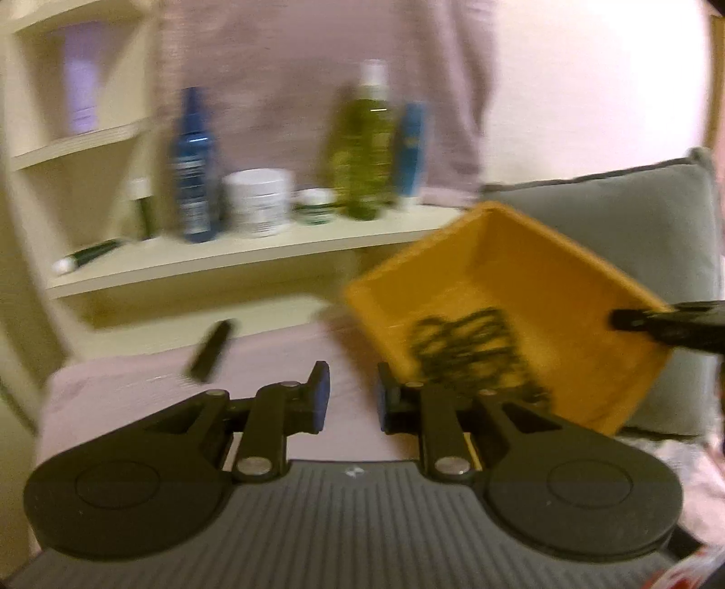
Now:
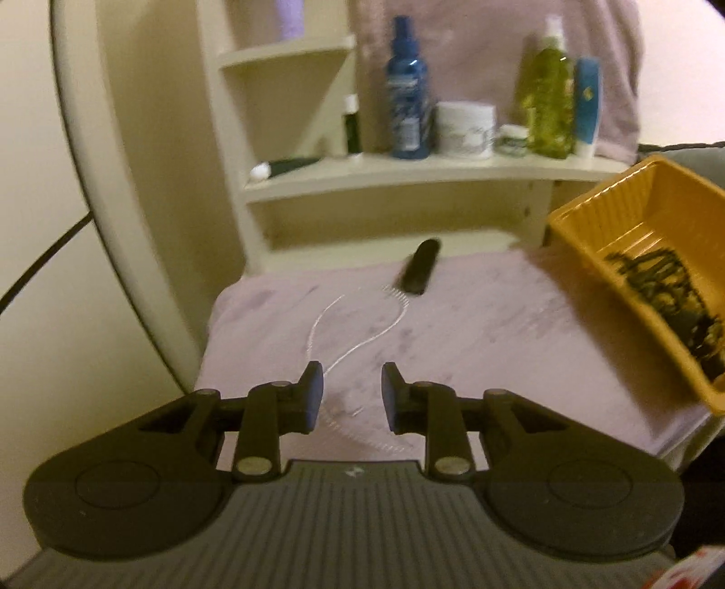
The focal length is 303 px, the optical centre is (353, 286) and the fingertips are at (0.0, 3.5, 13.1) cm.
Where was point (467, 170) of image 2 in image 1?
[249, 253]
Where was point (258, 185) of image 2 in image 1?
[61, 280]
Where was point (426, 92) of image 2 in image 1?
[217, 166]
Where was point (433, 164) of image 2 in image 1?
[218, 247]
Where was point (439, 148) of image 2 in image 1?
[230, 225]
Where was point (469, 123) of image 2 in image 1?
[253, 200]
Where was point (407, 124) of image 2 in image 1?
[193, 206]
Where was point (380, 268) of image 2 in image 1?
[175, 354]
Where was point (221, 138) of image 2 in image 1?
[25, 241]
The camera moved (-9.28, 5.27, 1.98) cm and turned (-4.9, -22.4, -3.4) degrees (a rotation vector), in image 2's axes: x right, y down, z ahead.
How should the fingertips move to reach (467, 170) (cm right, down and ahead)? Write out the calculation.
In image 1: (249, 253)
Lens distortion: too large to triangulate
Depth: about 25.2 cm
Right of the camera: about 10.6 cm
Down from the camera: about -10.7 cm
From the fingertips = (right, down, depth) - fingertips = (10.6, -10.7, 25.2) - (0.0, 3.5, 13.1) = (10.6, -14.2, 12.1) cm
Would the fingertips close on that exact spot? no
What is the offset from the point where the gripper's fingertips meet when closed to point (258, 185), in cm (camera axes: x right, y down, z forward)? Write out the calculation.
In image 1: (61, 280)
Lens distortion: large, but it has little effect on this depth
Corrected for the turn = (61, 280) rotated by (4.9, 22.4, 3.4) degrees = (234, 248)
Shift in y = 248 - 185 = 63 px
Pixels from centre = 248 - 286 = -38 px
Depth = (focal length * move down - pixels from centre * move ahead) / shift = (303 * 5.27 - (-38) * 1.98) / 63 = (1596.81 - (-75.24)) / 63 = 1672.05 / 63 = 26.5 cm
Right of the camera: about -8.9 cm
Down from the camera: about -9.4 cm
From the fingertips = (right, down, depth) - fingertips = (-8.9, -9.4, 26.5) - (0.0, 3.5, 13.1) = (-8.9, -12.9, 13.4) cm
Would the fingertips close on that exact spot? no
